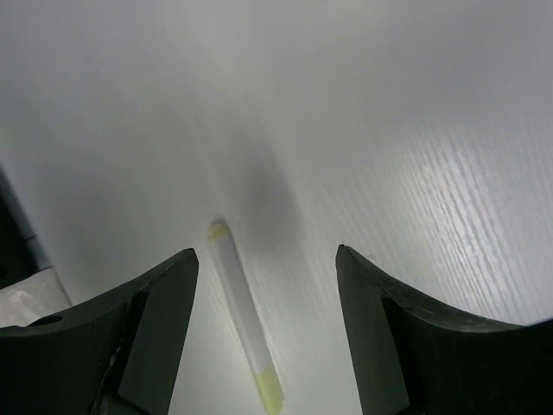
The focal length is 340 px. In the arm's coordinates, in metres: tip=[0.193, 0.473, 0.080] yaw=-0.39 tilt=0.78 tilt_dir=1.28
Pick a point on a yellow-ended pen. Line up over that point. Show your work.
Yellow-ended pen: at (221, 244)
Where the gripper would land: (276, 235)
Error right in the image ≈ -0.032 m
Error up in the image ≈ -0.006 m
Image right, in the arm's axes = (cos(yaw), sin(yaw)) = (cos(-0.39), sin(-0.39)) = (0.925, -0.380)
Image up, in the arm's axes = (-sin(yaw), cos(yaw)) = (0.380, 0.925)
Move = error right × image right + error up × image up = -0.032 × (0.925, -0.380) + (-0.006) × (0.380, 0.925) = (-0.032, 0.007) m
Goal = tip + move = (0.193, 0.473) + (-0.032, 0.007) = (0.161, 0.480) m
Distance to move = √((-0.032)² + 0.007²) = 0.033 m
Lined up to begin with (within 0.02 m)? 0.033 ≥ 0.02, so no
